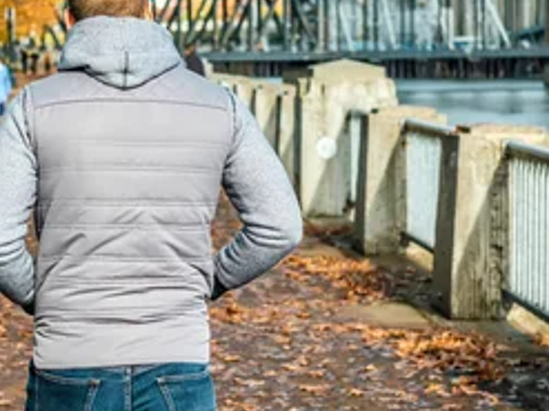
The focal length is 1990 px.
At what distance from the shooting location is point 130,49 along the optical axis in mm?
4307

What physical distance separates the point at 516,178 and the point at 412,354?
1.57 metres

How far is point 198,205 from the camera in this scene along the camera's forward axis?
4.38 meters

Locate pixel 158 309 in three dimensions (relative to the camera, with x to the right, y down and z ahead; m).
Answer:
(-0.25, 0.23, 4.30)

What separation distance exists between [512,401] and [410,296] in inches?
175

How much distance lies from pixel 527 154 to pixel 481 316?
137 cm

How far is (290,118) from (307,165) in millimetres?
2719

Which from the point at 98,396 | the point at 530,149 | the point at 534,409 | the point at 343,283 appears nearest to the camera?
the point at 98,396

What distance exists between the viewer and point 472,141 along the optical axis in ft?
42.5

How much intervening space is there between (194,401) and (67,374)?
0.28 meters

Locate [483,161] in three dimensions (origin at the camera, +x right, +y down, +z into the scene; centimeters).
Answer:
(136, -29, 1303)

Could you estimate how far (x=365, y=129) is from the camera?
59.0 ft

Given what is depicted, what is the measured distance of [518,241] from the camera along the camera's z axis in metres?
12.5

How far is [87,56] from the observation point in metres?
4.30

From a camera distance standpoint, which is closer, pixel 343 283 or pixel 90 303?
pixel 90 303

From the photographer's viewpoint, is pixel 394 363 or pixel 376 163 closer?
pixel 394 363

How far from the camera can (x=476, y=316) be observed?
42.9ft

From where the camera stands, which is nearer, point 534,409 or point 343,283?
point 534,409

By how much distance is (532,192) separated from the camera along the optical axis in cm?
1211

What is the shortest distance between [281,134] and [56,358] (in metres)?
20.5

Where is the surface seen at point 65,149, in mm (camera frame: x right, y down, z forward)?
(-452, -120, 4288)

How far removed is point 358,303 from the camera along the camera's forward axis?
14.3 meters

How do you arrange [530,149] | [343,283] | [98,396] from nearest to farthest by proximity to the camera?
[98,396] < [530,149] < [343,283]
